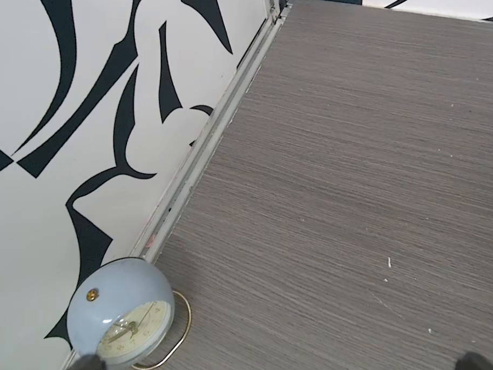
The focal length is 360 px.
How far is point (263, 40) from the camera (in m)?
0.584
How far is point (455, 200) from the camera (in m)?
0.389
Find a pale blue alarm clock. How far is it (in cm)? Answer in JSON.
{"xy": [121, 307], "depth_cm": 29.5}
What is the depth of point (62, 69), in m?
0.325
